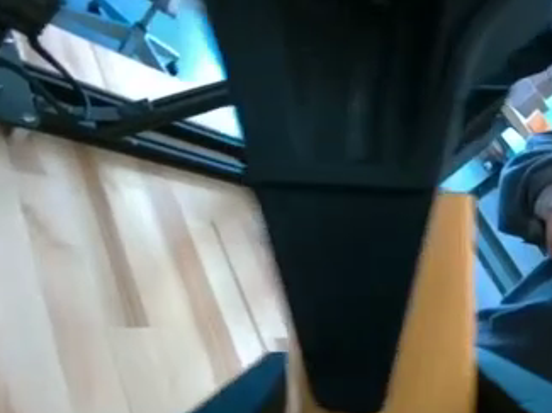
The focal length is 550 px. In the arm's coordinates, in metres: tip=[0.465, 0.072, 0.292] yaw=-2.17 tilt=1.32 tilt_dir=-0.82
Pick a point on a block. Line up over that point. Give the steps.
Block: pixel (399, 381)
Spot straight below the gripper: (372, 377)
Gap right in the picture ≈ -0.007 m, after correcting for the viewing angle (in raw pixels, the point is right of the landing spot)
Gap up in the picture ≈ -0.012 m
Picture right, in the arm's axes = (cos(yaw), sin(yaw)) = (cos(-2.17), sin(-2.17)) = (-0.564, -0.826)
Picture up, in the arm's axes = (-sin(yaw), cos(yaw)) = (0.826, -0.564)
Move = gap right · picture right + gap up · picture up = -0.007 · (-0.564, -0.826) + (-0.012) · (0.826, -0.564) = (-0.006, 0.013) m
Goal = tip + move = (0.465, 0.072) + (-0.006, 0.013) = (0.459, 0.085) m
Length of the move = √((-0.006)² + 0.013²) = 0.014 m
Lined up already (within 0.02 m)? 0.014 < 0.02, so yes
